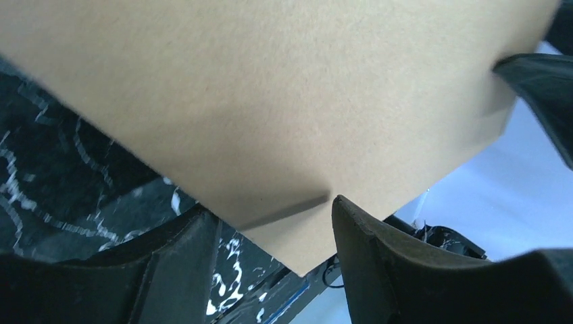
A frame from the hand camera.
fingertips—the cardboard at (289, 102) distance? 6.1 centimetres
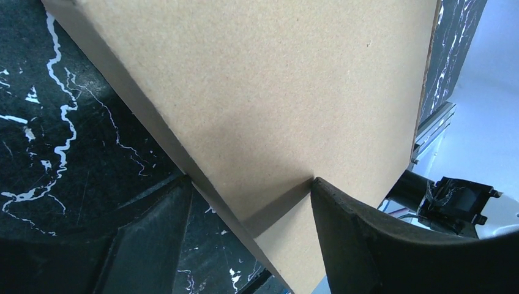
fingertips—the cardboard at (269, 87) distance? 6.1 centimetres
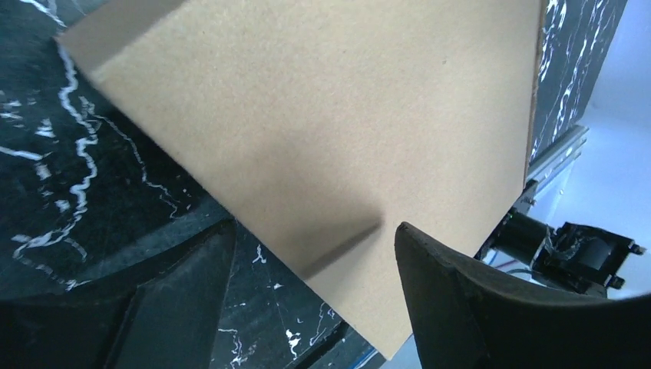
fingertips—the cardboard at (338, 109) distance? 5.9 centimetres
